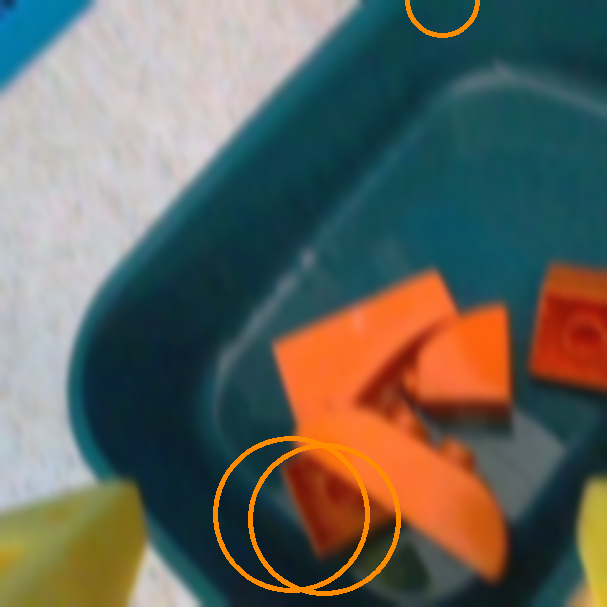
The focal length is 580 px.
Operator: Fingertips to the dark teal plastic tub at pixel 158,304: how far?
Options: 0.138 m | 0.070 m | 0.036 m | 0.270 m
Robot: 0.138 m
